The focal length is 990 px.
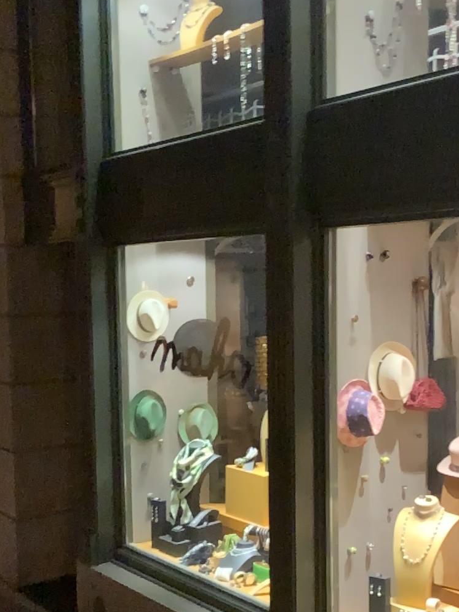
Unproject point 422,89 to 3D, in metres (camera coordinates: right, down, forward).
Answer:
(0.71, -0.79, 3.64)

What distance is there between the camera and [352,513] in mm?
4421

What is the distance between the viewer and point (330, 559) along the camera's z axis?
4351 millimetres

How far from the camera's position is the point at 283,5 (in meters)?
4.15

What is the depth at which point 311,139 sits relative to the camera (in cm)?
413

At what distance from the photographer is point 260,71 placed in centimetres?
424

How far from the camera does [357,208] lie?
394 centimetres

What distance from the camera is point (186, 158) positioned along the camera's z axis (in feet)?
16.3

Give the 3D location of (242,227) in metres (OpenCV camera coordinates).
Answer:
(0.06, -0.38, 4.80)

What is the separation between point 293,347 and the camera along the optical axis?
4.24 metres

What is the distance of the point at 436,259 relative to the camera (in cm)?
459
